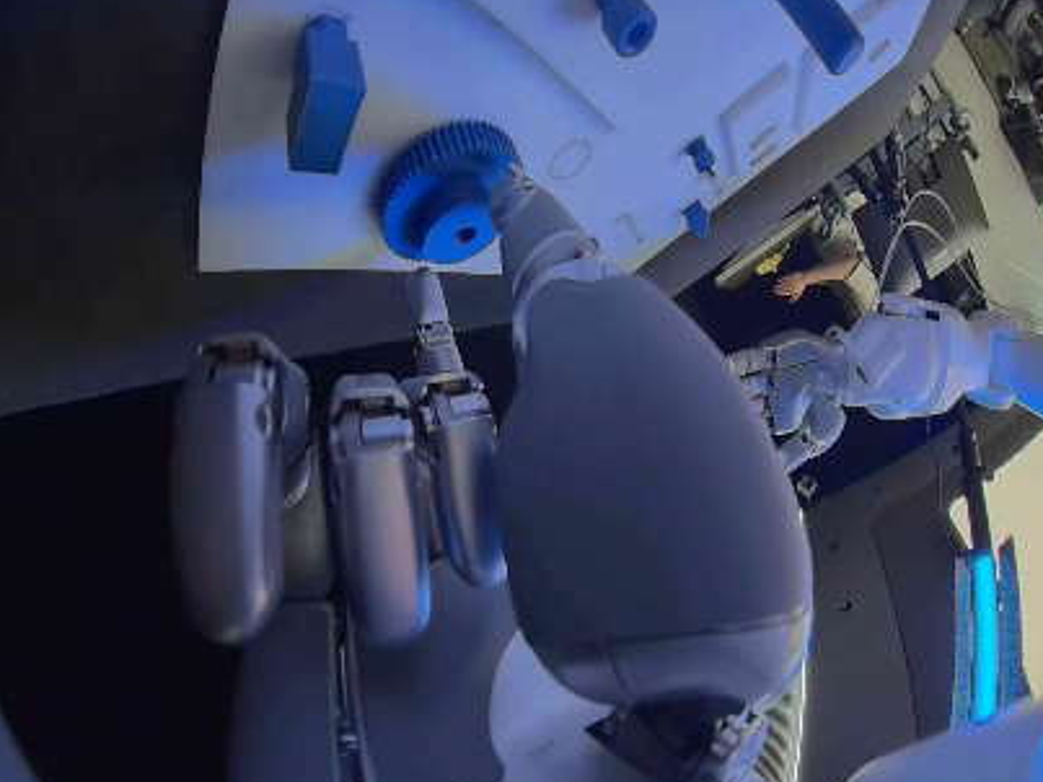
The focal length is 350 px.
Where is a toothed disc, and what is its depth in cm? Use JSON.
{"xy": [451, 192], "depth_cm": 11.9}
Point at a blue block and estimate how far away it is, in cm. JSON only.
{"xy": [322, 91], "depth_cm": 5.6}
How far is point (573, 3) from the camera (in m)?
0.076
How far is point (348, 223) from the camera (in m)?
0.128
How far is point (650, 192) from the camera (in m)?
0.231
